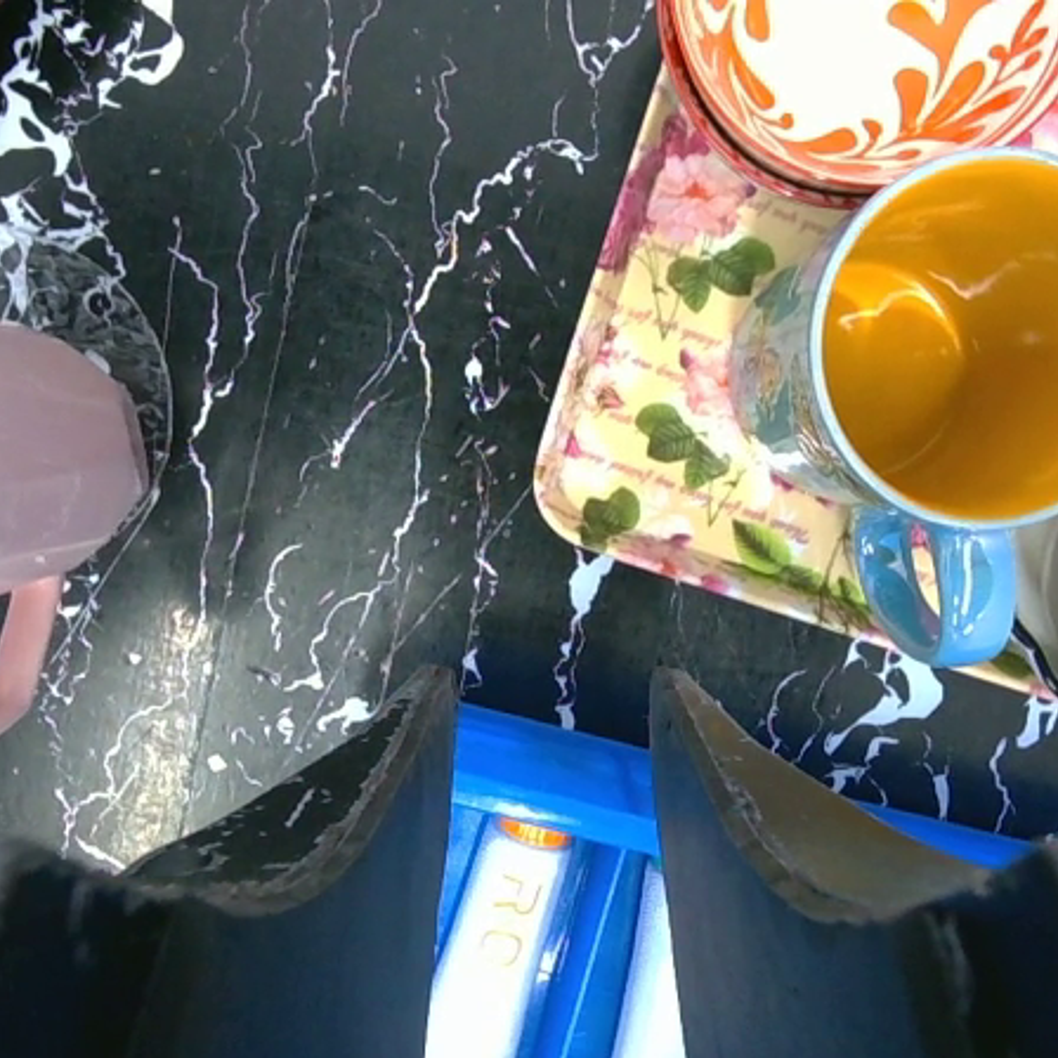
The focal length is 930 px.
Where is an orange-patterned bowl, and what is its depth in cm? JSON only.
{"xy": [832, 93], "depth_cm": 28.6}
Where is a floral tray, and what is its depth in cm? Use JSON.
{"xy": [648, 478], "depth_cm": 32.9}
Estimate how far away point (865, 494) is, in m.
0.23
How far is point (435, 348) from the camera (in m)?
0.33
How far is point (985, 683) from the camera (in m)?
0.35
